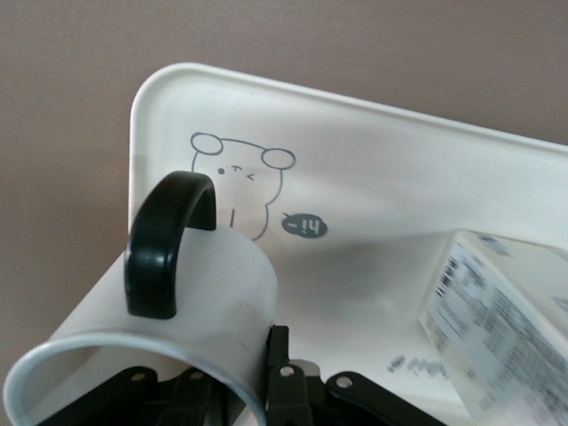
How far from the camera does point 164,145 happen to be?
0.636 feet

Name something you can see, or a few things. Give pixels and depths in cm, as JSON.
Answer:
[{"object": "white cup", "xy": [196, 307], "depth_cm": 12.2}, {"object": "tray", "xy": [382, 178], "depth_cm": 19.8}, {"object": "milk", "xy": [507, 330], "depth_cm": 16.2}]

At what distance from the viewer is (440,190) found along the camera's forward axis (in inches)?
7.86

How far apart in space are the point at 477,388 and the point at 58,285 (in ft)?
0.875

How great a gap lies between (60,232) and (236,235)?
0.135m

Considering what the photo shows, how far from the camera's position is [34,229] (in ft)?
0.722

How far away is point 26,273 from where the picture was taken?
23.3 cm

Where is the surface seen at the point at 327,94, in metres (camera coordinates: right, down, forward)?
(0.021, -0.064, 0.180)

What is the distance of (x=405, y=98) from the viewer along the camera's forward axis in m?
0.182

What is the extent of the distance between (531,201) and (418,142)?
0.258 feet

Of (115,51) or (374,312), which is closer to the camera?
(115,51)

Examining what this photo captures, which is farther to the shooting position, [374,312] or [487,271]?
[374,312]

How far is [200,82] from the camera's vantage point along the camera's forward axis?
18.0cm

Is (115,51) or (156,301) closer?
(156,301)

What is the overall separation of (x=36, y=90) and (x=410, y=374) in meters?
0.305

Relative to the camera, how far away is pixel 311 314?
0.237 m

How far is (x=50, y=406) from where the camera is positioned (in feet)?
0.447

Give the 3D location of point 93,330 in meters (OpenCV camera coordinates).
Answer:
(-0.060, 0.036, 0.106)
